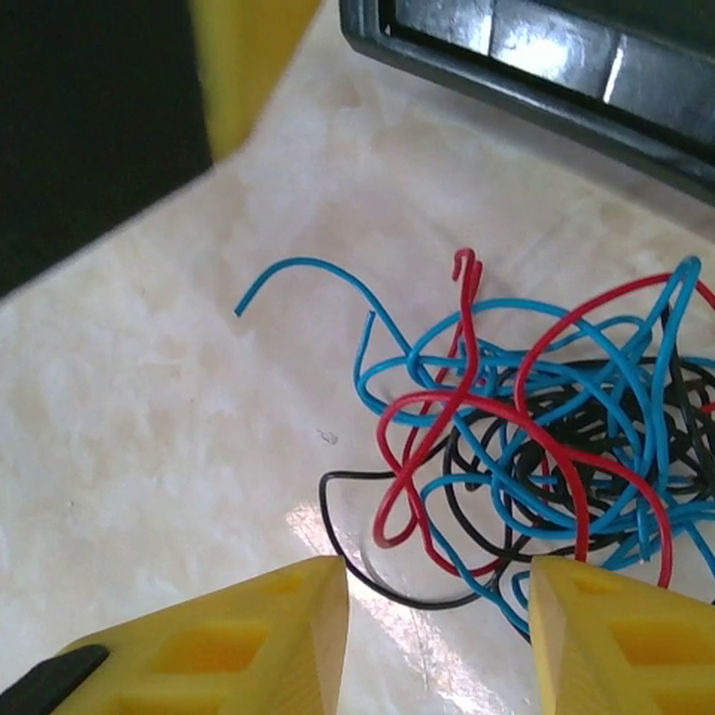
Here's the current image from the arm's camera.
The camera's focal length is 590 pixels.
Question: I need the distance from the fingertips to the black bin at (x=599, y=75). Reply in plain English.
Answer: The black bin at (x=599, y=75) is located 0.107 metres from the end effector's fingertips.

